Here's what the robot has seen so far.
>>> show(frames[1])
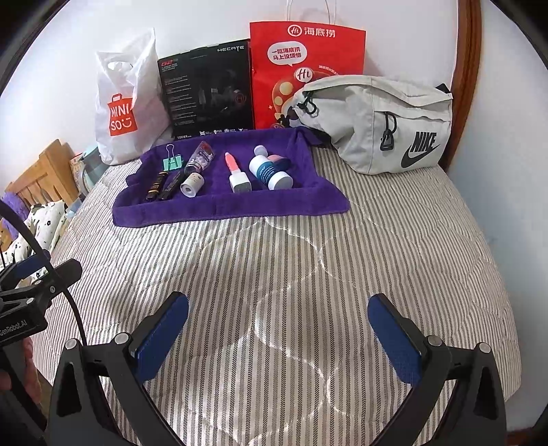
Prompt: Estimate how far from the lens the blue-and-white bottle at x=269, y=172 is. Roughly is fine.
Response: About 300 mm

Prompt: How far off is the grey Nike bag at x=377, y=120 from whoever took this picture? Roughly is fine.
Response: About 274 mm

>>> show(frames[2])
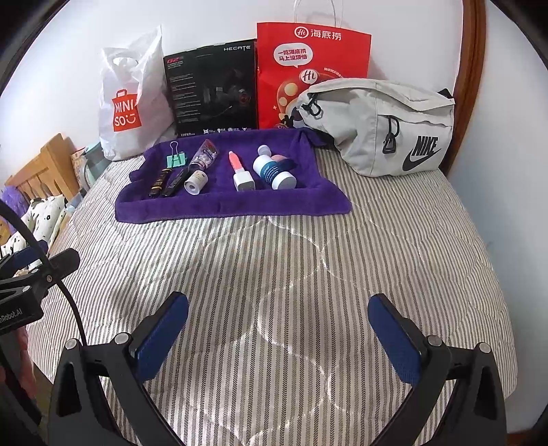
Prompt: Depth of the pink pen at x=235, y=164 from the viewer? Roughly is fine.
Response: About 355 mm

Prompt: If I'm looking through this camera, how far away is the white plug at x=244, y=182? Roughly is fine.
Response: About 301 mm

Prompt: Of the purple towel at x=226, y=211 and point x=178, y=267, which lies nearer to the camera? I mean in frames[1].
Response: Point x=178, y=267

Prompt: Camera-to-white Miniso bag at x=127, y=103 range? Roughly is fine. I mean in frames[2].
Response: About 306 mm

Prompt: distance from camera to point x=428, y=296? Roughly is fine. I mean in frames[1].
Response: About 207 mm

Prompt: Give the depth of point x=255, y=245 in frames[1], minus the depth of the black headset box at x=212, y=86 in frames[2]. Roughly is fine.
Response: -96 mm

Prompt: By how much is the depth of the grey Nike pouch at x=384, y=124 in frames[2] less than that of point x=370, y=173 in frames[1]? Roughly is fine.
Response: 70 mm

